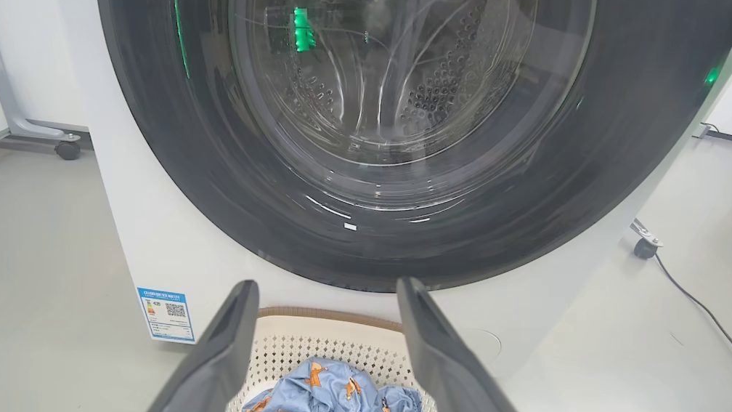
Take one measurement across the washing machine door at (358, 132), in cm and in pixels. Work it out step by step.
Actual size ≈ 46.9 cm
Opposite edges: (141, 132), (684, 132)
Size in the image = 684 − 141 = 543 px
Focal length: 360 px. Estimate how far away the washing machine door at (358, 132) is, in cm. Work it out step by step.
Distance = focal length × actual size / size in the image = 360 × 46.9 / 543 = 31.1 cm
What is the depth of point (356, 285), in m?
0.41
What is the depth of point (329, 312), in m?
0.49
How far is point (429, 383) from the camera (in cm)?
8.2
